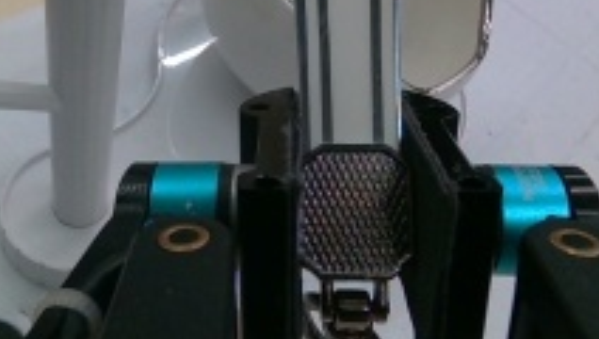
Need the closer of point <478, 159> and point <213, 201> to the camera. -> Point <213, 201>
Work out how far point <512, 57> is from the camera's viewpoint. -> Approx. 39.6 cm
How much distance separates the camera from point <170, 309>? -> Approx. 6.0 cm
Less than 10 cm between the lens and point <394, 196>? -> Yes
Point <380, 108> is how far from the camera? -> Approx. 7.8 cm
Tell me the distance from the viewpoint to point <484, 12>. -> Approx. 28.4 cm
Checking: how far is point <512, 57> from point <380, 108>? -> Approx. 34.8 cm
Estimate how far point <170, 309> lies from point <484, 12> in the physical scene. -> Approx. 26.1 cm
